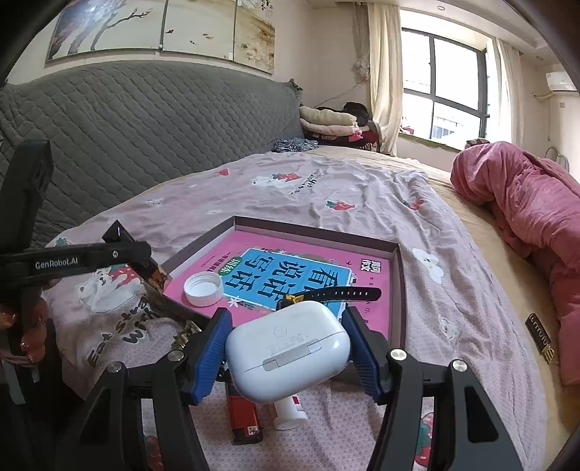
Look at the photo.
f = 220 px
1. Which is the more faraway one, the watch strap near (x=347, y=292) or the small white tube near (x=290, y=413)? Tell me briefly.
the watch strap
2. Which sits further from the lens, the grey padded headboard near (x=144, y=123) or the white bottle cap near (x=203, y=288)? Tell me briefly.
I'd go with the grey padded headboard.
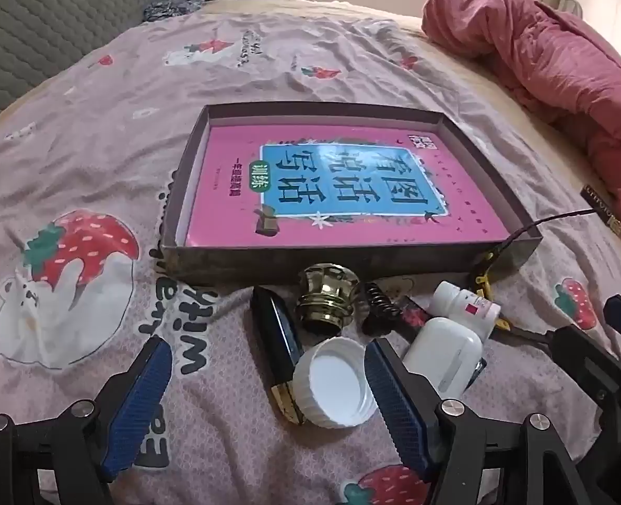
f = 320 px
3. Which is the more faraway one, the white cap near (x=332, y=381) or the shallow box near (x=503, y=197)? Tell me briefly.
the shallow box
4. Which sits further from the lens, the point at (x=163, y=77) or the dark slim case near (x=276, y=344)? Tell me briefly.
I'd go with the point at (x=163, y=77).
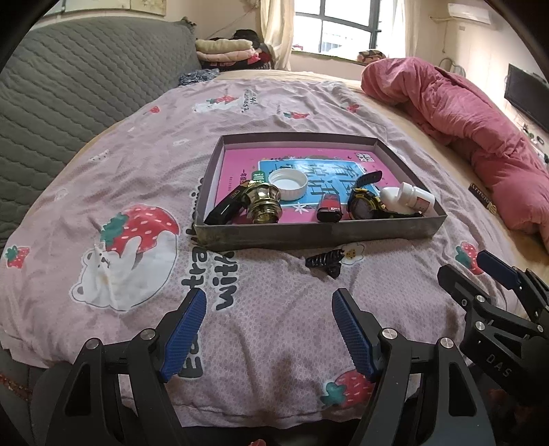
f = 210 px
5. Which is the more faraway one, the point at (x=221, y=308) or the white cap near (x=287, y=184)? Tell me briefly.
the white cap near (x=287, y=184)
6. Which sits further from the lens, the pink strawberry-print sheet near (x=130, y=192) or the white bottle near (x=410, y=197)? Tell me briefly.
I'd go with the pink strawberry-print sheet.
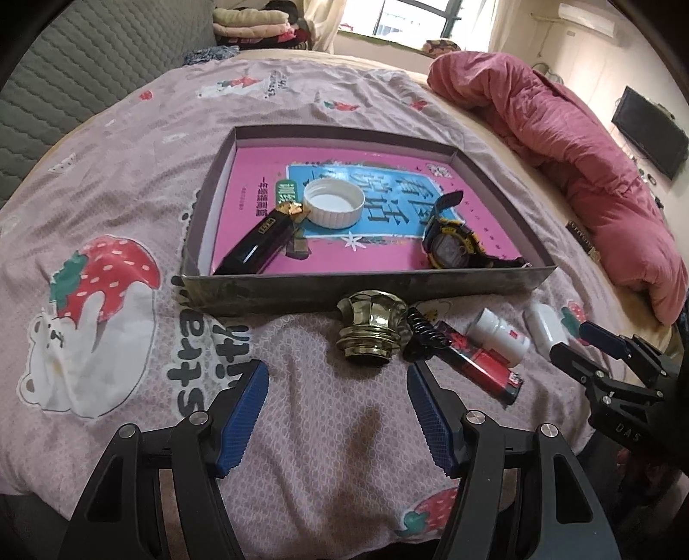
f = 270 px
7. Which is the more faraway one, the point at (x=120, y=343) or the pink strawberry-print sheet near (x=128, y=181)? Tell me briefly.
the pink strawberry-print sheet near (x=128, y=181)
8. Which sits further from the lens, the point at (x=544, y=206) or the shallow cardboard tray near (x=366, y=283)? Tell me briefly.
I'd go with the point at (x=544, y=206).
